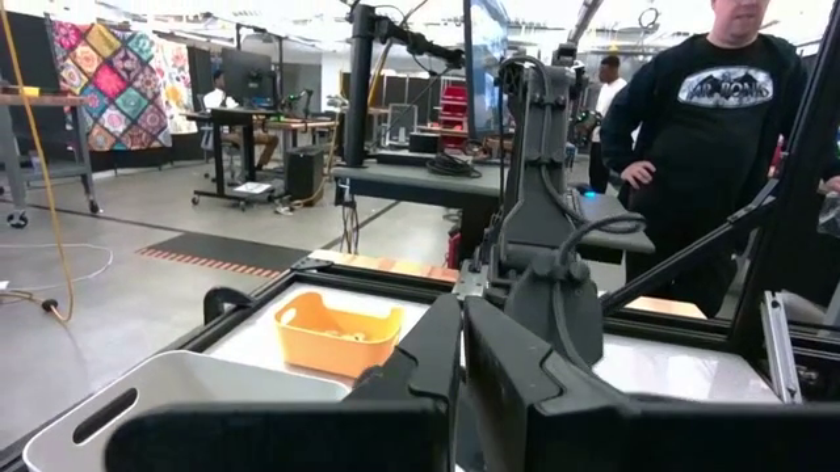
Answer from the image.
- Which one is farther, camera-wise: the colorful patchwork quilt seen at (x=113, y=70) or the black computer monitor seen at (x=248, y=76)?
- That would be the colorful patchwork quilt.
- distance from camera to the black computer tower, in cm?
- About 433.2 cm.
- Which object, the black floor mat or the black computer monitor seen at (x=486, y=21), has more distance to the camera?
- My answer is the black floor mat.
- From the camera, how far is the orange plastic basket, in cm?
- I'd say 48.9 cm.
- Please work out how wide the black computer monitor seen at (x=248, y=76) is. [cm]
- About 45.3 cm, judging by the image.
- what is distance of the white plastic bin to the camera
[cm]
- It's roughly 32.0 cm from the lens.
